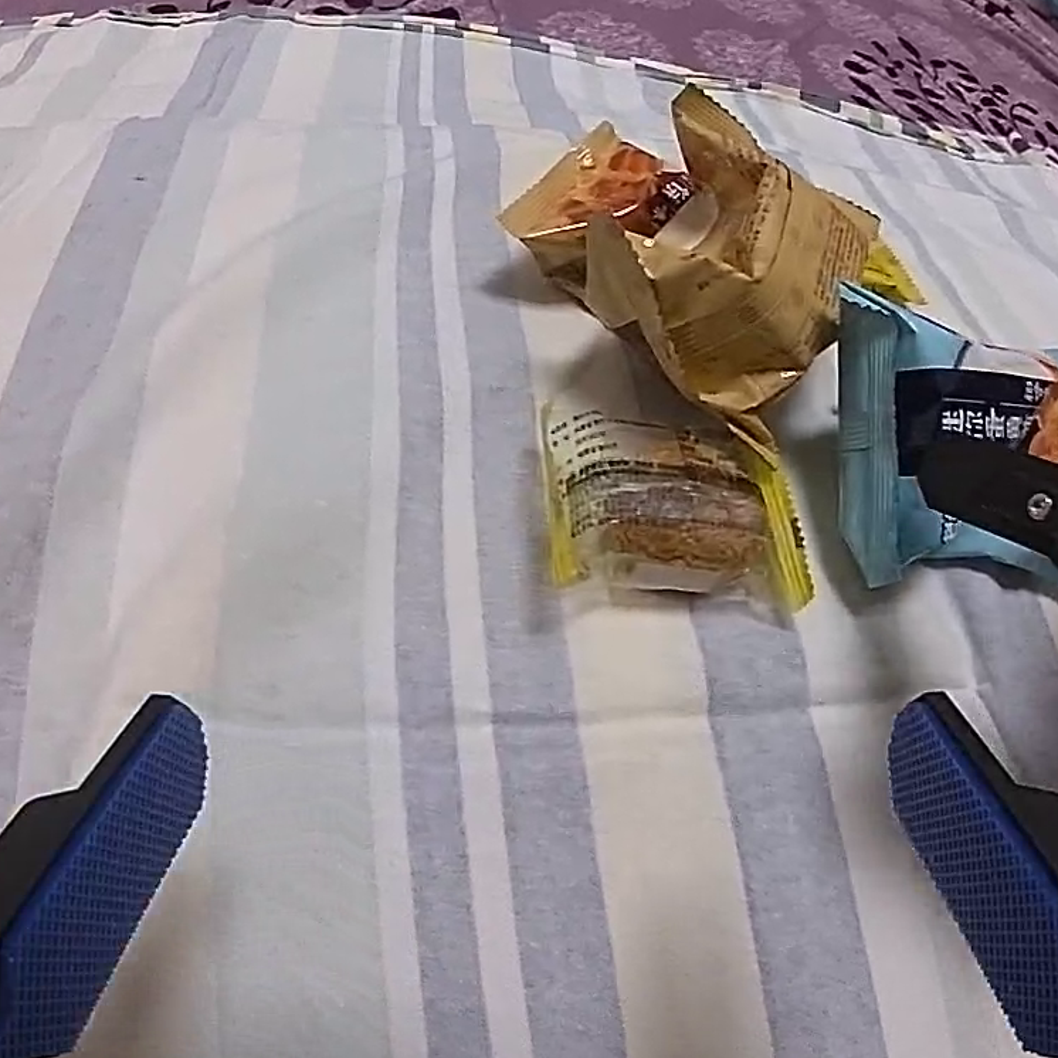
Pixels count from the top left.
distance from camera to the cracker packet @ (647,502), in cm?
~20 cm

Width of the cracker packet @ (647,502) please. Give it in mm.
~40 mm

